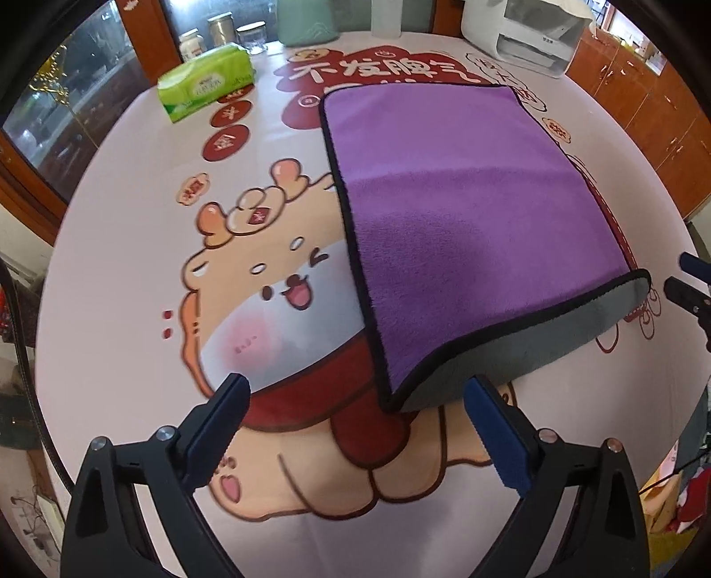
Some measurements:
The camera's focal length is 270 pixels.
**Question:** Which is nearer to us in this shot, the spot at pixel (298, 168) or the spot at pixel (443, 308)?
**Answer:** spot at pixel (443, 308)

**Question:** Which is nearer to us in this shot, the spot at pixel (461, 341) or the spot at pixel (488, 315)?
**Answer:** spot at pixel (461, 341)

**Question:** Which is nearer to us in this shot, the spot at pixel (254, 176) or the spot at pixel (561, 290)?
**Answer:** spot at pixel (561, 290)

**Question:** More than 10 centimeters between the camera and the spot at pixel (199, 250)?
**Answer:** Yes.

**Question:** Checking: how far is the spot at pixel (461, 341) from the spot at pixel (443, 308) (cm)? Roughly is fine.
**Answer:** 3

